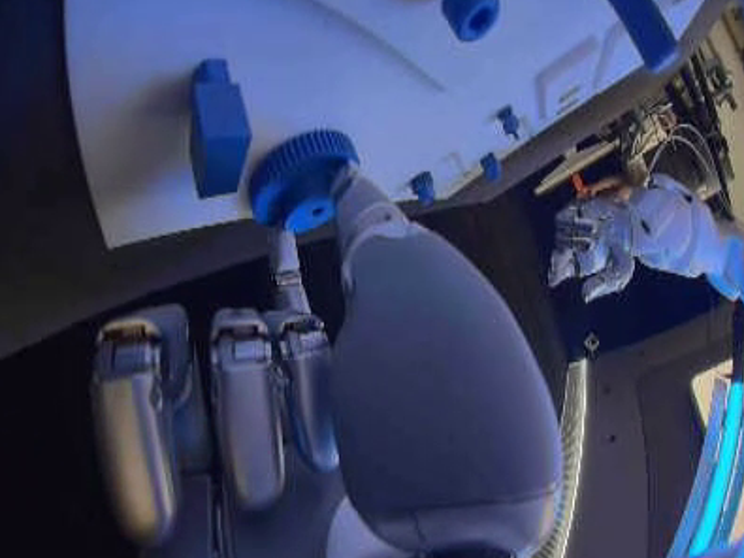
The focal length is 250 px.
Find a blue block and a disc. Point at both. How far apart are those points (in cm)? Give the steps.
Blue block: at (219, 129), depth: about 5.1 cm
Disc: at (304, 178), depth: about 12.0 cm
Difference across the image: about 1.5 cm
Depth difference = 12.0 - 5.1 = 6.9 cm
Distance = sqrt(difference across the image^2 + depth difference^2) = sqrt(1.5^2 + 6.9^2) = 7.1 cm
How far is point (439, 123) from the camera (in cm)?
15.1
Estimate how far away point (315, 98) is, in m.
0.09
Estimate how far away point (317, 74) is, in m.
0.08
